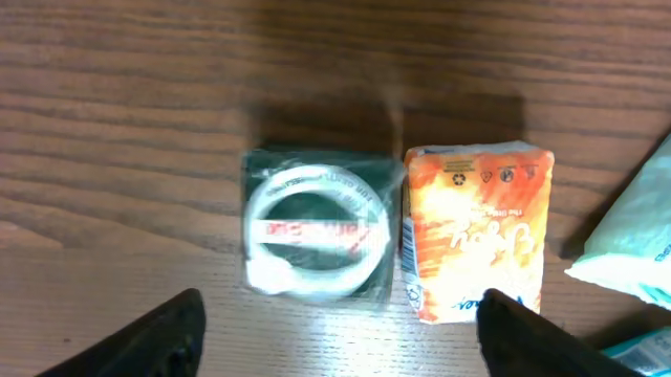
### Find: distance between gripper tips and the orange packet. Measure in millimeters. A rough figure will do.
65

